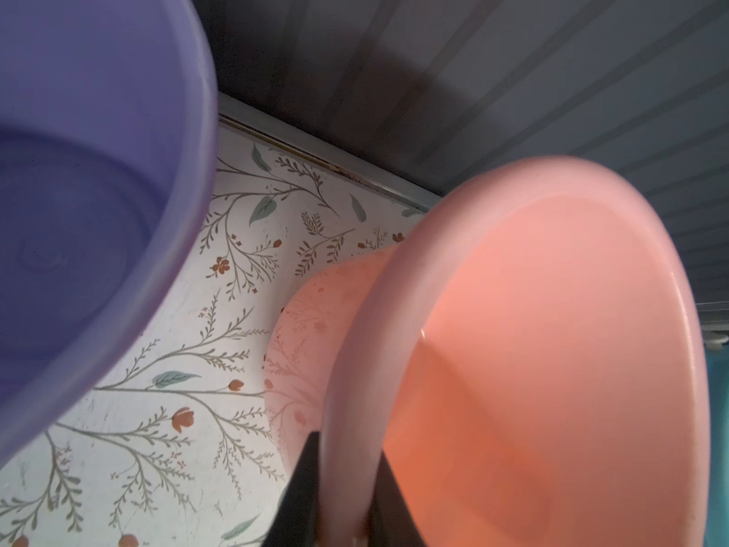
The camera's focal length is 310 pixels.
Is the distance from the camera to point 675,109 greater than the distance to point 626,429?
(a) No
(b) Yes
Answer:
b
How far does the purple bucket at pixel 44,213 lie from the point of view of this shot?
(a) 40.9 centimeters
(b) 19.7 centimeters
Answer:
b
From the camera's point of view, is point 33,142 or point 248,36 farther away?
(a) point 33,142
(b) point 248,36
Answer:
b
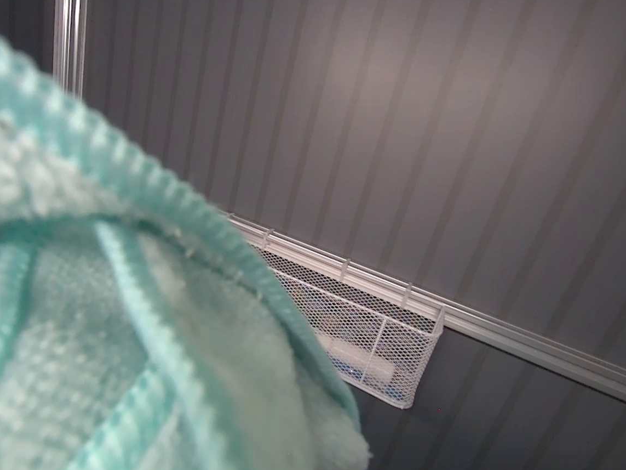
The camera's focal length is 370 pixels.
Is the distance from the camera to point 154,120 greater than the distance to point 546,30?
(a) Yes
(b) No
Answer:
a
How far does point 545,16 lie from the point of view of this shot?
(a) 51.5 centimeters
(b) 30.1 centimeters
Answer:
a
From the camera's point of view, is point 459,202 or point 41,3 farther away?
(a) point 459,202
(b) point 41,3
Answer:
b
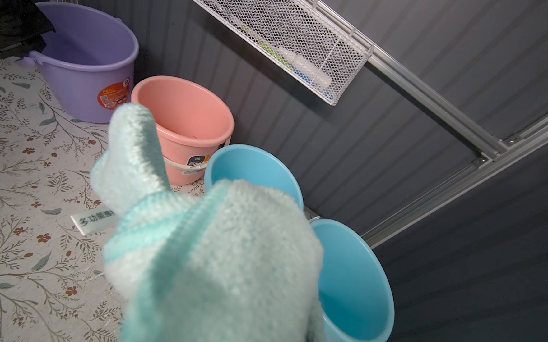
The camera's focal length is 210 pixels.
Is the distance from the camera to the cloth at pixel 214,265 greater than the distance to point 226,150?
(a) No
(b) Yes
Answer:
a
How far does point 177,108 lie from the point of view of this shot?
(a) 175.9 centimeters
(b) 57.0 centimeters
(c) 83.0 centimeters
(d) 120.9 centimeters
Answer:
b
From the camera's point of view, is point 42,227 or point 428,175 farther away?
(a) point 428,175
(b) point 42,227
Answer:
a
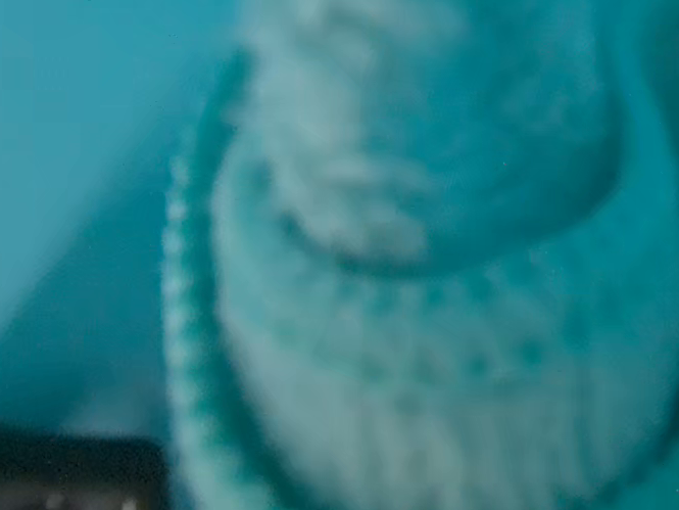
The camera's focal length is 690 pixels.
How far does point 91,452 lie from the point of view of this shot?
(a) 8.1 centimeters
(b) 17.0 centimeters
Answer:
a
